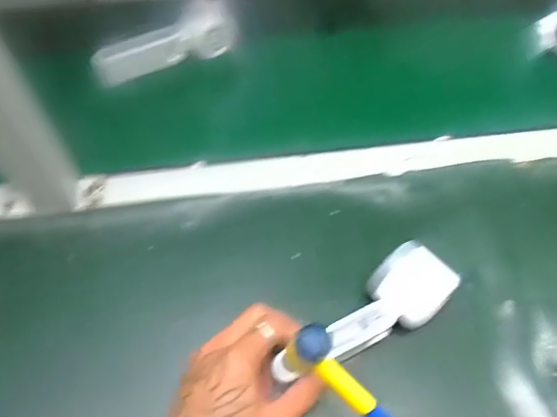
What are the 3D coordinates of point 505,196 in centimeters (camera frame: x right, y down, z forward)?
(22.8, -1.2, 47.5)

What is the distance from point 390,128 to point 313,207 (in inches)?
19.16

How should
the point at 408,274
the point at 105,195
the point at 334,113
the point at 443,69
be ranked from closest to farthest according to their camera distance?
the point at 408,274, the point at 105,195, the point at 443,69, the point at 334,113

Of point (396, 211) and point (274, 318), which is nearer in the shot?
point (274, 318)

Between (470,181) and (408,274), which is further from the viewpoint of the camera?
(470,181)

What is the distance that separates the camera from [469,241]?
46.0 centimetres

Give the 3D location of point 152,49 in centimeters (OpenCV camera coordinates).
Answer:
(-14.8, -18.7, 54.8)

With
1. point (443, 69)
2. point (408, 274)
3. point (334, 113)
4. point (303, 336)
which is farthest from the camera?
point (334, 113)

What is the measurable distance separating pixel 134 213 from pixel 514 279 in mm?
368

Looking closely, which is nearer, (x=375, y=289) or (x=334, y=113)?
(x=375, y=289)

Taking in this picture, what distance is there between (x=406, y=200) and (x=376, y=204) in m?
0.03

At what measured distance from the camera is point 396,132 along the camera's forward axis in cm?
89.2

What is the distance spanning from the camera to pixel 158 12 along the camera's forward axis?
891mm

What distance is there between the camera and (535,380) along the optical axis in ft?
1.29

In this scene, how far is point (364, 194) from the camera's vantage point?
1.541 feet

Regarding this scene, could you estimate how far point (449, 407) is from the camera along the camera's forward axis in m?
0.39

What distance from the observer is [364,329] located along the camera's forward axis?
1.206ft

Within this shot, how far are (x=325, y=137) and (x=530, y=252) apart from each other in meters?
0.54

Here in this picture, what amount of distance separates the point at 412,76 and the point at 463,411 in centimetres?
63.2

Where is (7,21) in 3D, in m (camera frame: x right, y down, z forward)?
(-0.423, -0.292, 0.726)

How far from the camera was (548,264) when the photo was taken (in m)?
0.45

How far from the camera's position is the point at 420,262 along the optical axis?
1.310 feet

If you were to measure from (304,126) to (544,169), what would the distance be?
51.4 centimetres
